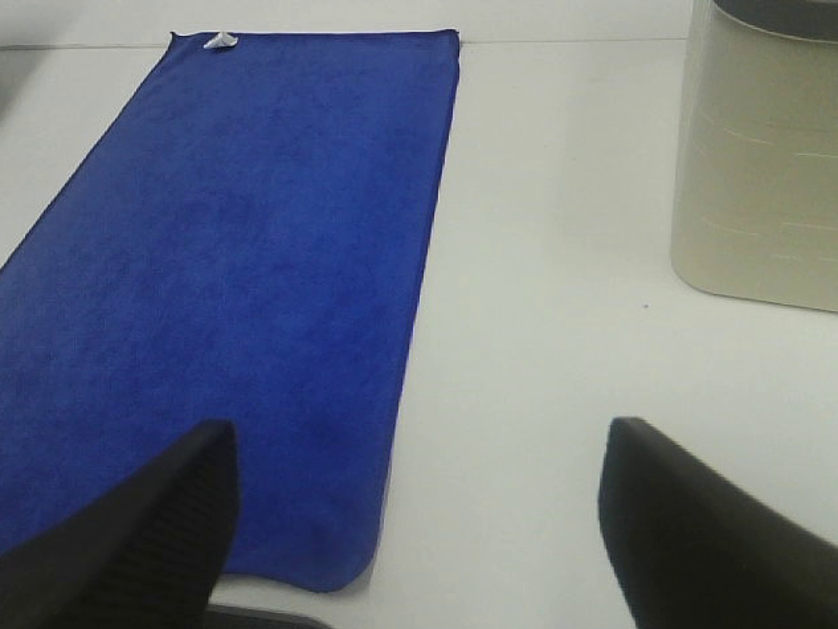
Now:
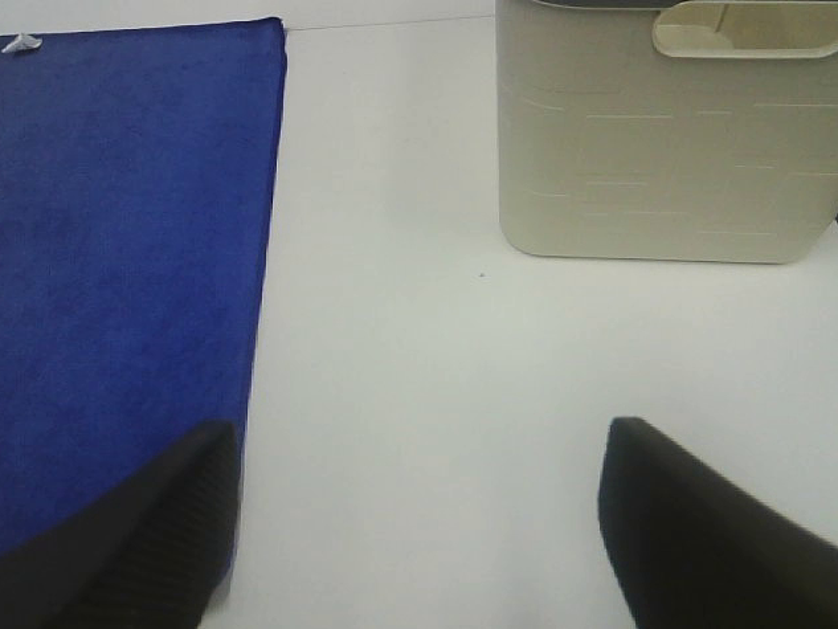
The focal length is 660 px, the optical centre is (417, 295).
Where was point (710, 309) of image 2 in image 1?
out of view
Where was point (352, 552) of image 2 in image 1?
[492, 566]
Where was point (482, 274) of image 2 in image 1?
[645, 304]
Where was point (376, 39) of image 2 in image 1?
[550, 56]
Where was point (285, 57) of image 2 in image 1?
[458, 69]
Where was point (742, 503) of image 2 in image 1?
on the gripper
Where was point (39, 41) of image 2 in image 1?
[235, 40]
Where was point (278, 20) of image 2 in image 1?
[455, 32]
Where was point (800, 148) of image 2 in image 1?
out of view
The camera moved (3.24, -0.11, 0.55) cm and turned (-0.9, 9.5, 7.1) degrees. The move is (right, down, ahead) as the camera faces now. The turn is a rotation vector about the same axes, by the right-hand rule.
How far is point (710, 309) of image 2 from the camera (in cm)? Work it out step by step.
Match in image 1: out of view, so can't triangulate
Depth by eye ≈ 44.4 cm
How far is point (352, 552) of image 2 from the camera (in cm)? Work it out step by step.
Match in image 1: (492, 566)
Lens distortion: small
Without the rotation = (492, 566) rotated by (0.9, -9.5, -7.1) degrees = (414, 547)
Parallax in x = 414 - 352 = 62 px
Pixels from centre = 414 - 417 = -3 px
Depth = (focal length · move right - pixels from centre · move ahead) / parallax = (660 · 3.24 - (-3) · 0.55) / 62 = (2138.4 - (-1.65)) / 62 = 2140.05 / 62 = 34.5 cm
